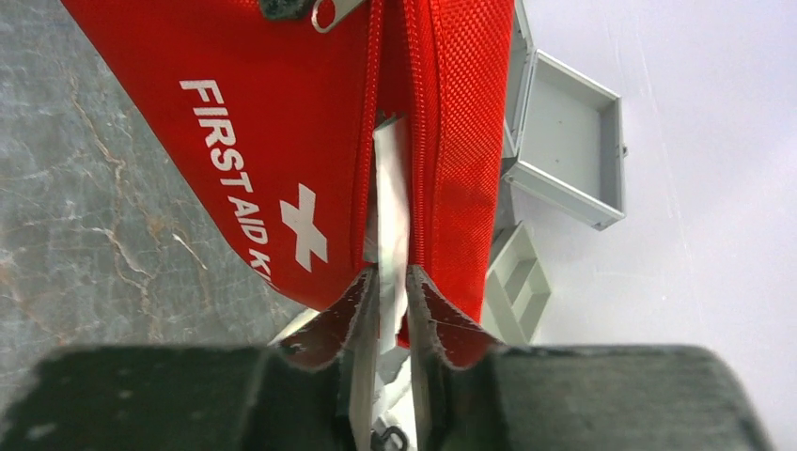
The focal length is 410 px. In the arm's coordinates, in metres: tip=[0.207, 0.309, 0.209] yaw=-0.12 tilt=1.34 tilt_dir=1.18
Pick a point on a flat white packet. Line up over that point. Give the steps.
Flat white packet: at (390, 207)
Going straight down, the gripper lands at: (315, 287)
Gap right in the picture ≈ -0.021 m, ignoring height (the point only appears right of the landing spot because of the viewpoint)
Gap up in the picture ≈ 0.015 m
Picture right, in the arm's axes = (cos(yaw), sin(yaw)) = (cos(-0.12), sin(-0.12)) = (0.993, -0.120)
Picture up, in the arm's axes = (-sin(yaw), cos(yaw)) = (0.120, 0.993)
Move = gap right × picture right + gap up × picture up = -0.021 × (0.993, -0.120) + 0.015 × (0.120, 0.993) = (-0.019, 0.017) m
Goal = tip + move = (0.207, 0.309) + (-0.019, 0.017) = (0.188, 0.326) m
Length of the move = √((-0.019)² + 0.017²) = 0.025 m
Already lined up (within 0.02 m)? 0.025 ≥ 0.02, so no
